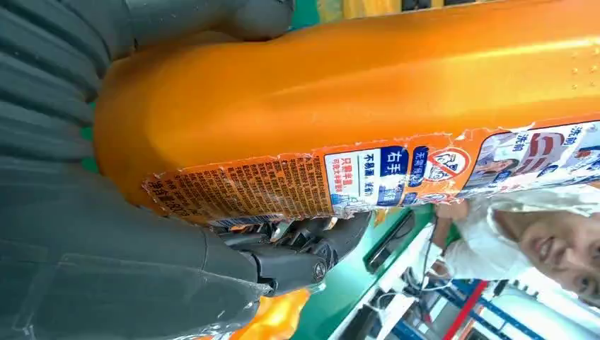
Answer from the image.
The depth at the spot at (x=424, y=244) is 831 millimetres.
